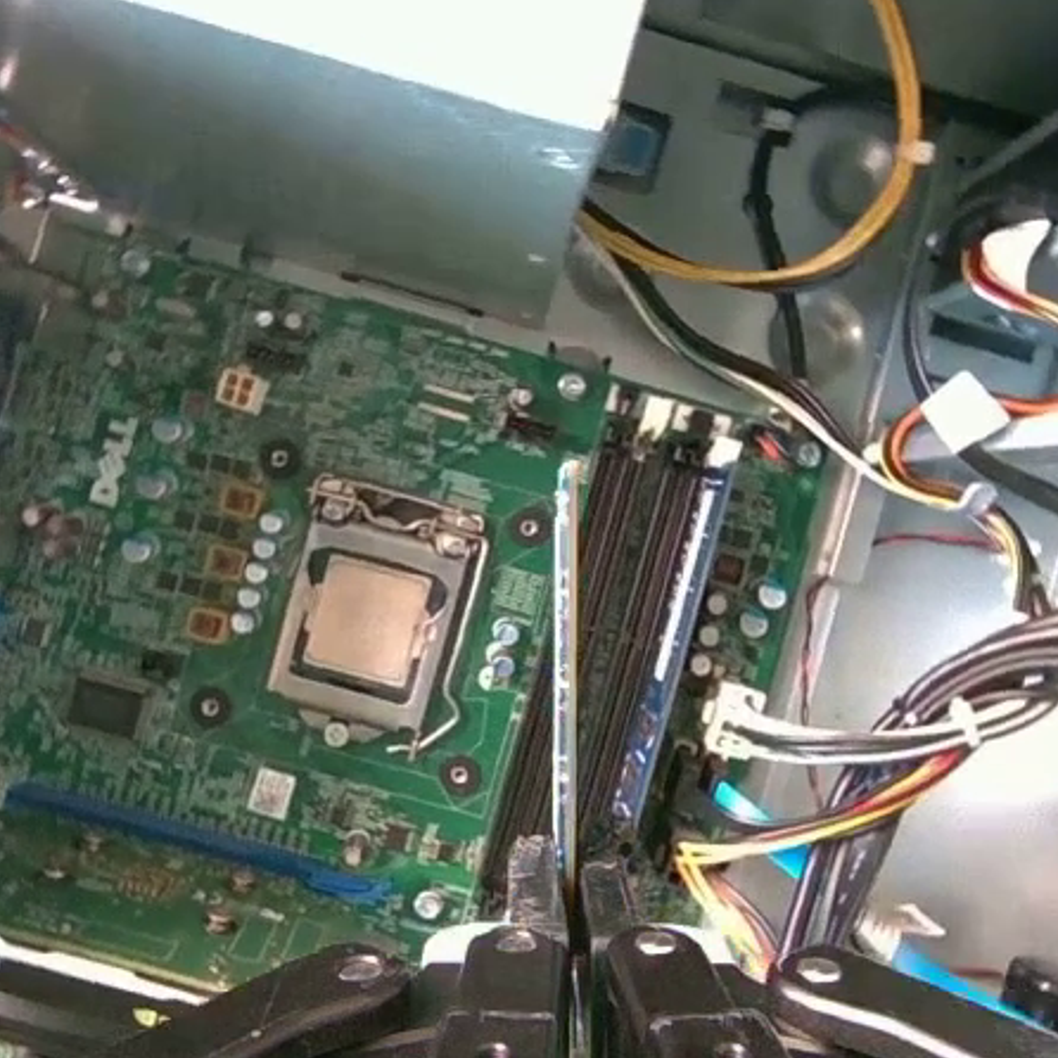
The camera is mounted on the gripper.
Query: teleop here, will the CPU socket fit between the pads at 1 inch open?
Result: No.
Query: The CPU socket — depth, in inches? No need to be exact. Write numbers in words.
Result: Eleven inches.
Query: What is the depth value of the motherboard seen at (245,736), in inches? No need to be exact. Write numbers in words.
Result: Eleven inches.
